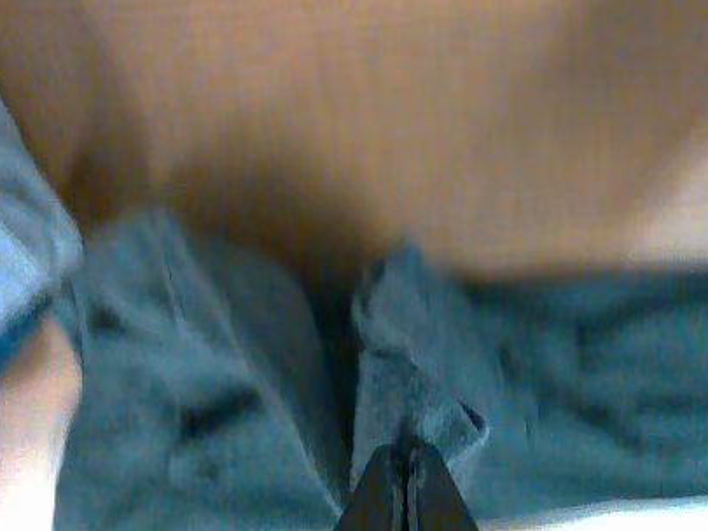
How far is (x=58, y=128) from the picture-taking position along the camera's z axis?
0.343 metres

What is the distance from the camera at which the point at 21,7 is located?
1.108 ft

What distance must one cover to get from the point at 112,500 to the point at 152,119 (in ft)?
0.739

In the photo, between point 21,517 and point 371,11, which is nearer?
point 371,11

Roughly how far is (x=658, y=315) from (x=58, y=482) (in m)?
0.373

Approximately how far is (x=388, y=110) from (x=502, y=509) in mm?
253

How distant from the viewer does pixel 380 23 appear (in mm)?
326

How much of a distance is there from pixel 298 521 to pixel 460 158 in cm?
23.8

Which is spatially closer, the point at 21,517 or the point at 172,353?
the point at 172,353

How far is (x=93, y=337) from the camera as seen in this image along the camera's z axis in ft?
1.082

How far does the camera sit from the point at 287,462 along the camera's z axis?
0.338 metres

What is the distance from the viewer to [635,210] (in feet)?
1.069

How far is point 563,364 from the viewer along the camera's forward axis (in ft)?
1.100

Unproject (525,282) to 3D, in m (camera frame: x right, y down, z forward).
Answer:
(0.104, 0.010, 0.334)

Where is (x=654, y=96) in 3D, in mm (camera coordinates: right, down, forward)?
(178, -100, 319)

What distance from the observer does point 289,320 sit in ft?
1.034

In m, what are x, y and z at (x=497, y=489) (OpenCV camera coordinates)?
(0.089, 0.140, 0.343)

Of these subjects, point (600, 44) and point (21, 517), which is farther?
point (21, 517)

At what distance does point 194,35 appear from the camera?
13.10 inches

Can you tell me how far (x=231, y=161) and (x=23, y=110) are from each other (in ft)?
0.394

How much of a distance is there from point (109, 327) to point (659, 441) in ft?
1.082
